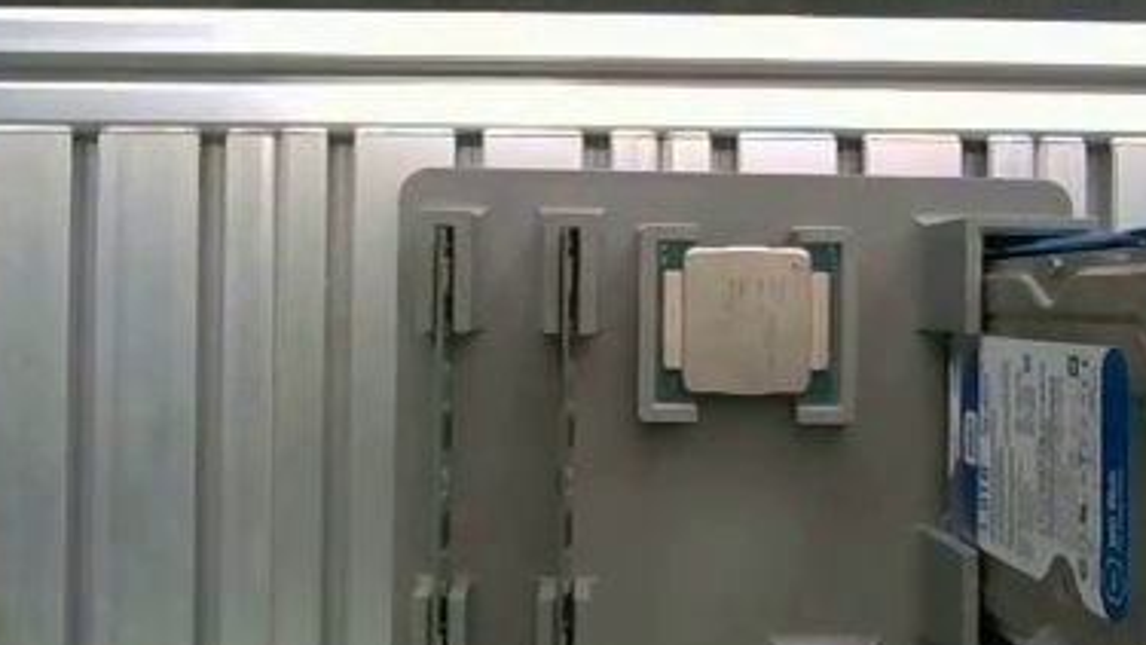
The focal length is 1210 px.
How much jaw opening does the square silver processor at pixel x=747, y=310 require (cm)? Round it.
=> 5 centimeters
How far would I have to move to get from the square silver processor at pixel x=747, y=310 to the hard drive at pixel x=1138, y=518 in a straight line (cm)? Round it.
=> 13 centimeters
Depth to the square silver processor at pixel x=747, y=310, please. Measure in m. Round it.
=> 0.36 meters
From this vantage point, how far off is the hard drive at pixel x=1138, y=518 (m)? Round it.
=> 0.25 meters
